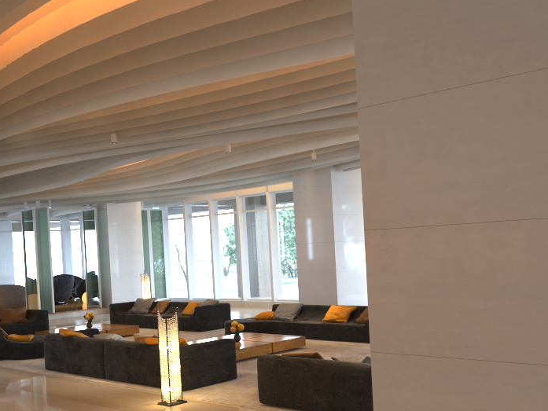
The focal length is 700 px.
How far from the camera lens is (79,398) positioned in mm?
9149

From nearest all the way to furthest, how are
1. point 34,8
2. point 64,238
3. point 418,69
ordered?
point 418,69 < point 34,8 < point 64,238

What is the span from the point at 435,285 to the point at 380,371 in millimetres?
562

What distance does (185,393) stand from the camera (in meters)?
8.94

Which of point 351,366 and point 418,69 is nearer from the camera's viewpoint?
point 418,69

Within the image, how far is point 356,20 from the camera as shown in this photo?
360 cm

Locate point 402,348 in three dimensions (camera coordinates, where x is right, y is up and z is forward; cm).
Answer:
(63, -71, 336)

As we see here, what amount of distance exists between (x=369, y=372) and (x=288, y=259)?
14.0 m

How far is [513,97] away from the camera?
116 inches

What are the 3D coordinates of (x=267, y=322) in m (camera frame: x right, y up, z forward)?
(-0.13, -2.38, 14.13)

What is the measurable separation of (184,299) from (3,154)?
1256 cm

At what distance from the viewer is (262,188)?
21288 mm

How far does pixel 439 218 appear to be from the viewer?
322 centimetres

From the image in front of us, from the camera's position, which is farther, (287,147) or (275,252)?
(275,252)

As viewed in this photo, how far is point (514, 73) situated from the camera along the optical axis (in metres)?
2.95

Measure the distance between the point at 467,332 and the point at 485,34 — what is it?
1.34 meters

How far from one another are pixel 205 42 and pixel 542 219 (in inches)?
174

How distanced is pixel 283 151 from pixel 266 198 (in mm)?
8559

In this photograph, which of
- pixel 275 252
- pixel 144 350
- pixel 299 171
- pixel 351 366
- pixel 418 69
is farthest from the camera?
pixel 275 252

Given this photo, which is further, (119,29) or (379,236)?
(119,29)

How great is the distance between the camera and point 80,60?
7.49m

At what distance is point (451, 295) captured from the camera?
317 centimetres

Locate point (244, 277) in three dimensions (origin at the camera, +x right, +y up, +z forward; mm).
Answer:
(-928, -2275, 21988)
